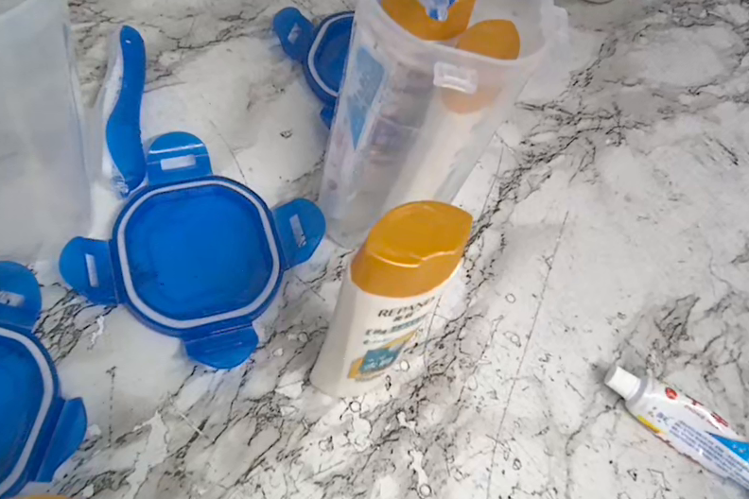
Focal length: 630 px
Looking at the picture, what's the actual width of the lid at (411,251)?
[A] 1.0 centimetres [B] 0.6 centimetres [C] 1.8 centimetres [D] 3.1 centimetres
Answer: D
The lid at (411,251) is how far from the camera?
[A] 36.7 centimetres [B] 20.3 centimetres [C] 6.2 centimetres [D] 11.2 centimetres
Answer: B
